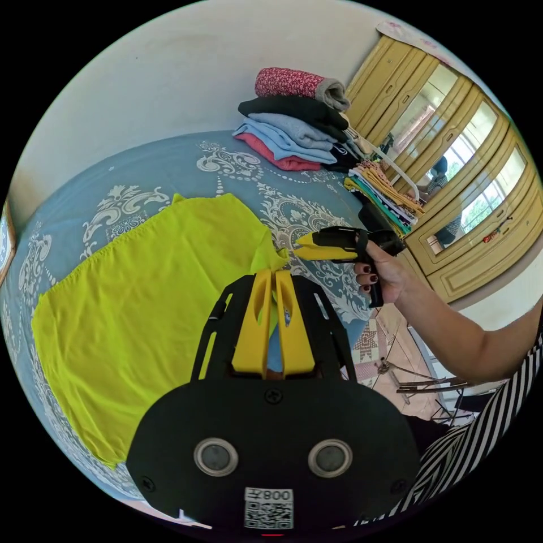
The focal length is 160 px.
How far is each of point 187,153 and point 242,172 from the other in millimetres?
236

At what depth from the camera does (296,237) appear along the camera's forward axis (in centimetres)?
39.2

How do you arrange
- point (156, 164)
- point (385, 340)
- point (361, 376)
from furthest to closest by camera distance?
1. point (385, 340)
2. point (361, 376)
3. point (156, 164)

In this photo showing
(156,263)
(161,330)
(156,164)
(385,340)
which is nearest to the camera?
(161,330)

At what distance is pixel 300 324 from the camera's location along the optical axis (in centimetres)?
8.0

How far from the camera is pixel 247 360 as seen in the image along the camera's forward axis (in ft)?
0.212

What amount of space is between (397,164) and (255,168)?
1.045m

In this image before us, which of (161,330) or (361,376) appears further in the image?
(361,376)

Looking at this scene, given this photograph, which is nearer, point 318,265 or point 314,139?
point 318,265

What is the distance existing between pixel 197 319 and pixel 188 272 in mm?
83

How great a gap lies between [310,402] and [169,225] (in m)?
0.343

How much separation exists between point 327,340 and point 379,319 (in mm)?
1375

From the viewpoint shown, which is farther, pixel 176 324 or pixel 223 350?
pixel 176 324

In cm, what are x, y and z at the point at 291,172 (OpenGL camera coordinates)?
(6.6, 40.8, -55.3)

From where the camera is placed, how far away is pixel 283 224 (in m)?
0.398

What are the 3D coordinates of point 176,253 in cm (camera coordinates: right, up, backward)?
(-17.7, 4.1, -25.5)

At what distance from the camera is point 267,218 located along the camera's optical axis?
1.274ft

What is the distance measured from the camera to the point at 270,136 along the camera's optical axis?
1.453 feet

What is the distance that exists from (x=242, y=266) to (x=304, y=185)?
1.425ft

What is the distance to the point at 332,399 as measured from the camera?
0.146ft

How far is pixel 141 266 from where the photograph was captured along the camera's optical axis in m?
0.225

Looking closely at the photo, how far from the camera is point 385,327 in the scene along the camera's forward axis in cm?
111.5

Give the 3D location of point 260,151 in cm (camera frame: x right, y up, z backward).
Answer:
(-5.7, 49.4, -52.1)
